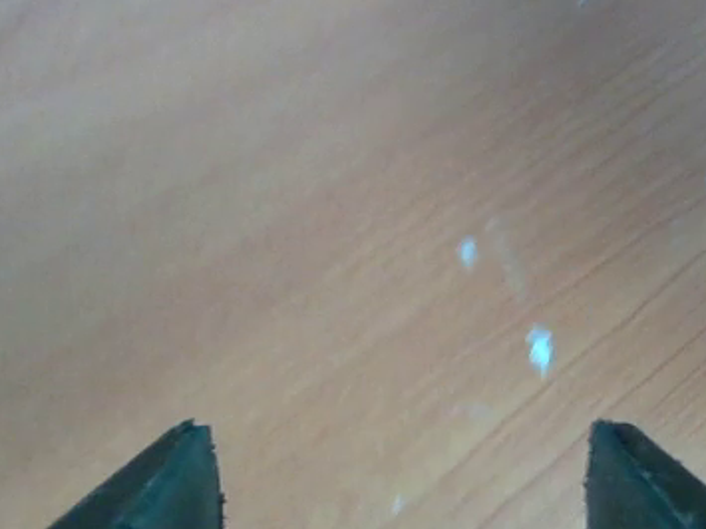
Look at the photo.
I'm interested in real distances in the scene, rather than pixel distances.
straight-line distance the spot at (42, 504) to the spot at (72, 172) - 99 mm
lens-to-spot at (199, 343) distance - 239 mm
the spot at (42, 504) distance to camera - 224 mm
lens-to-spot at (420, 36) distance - 275 mm
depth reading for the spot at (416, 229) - 255 mm
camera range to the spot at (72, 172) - 250 mm
